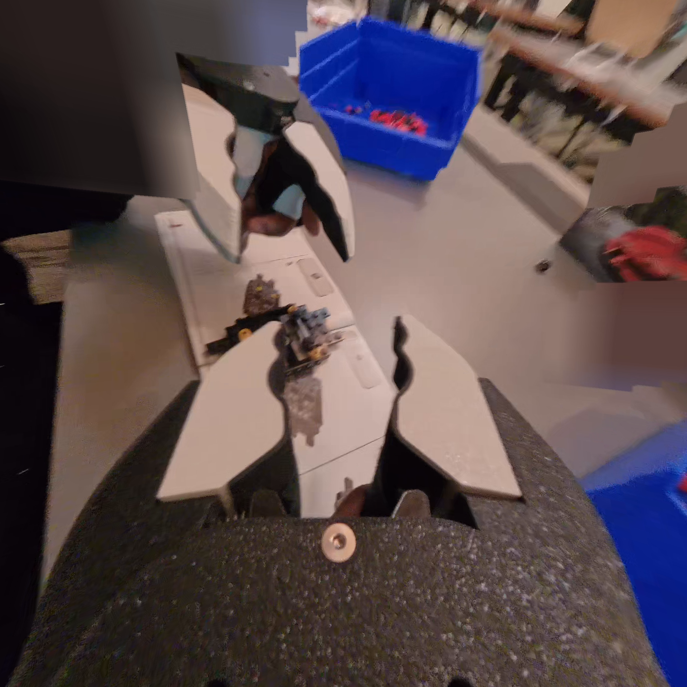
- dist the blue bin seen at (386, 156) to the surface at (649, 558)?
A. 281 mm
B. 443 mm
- B.
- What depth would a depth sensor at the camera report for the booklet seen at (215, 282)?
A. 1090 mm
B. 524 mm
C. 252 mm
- C.
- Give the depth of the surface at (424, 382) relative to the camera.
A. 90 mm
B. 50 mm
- A.
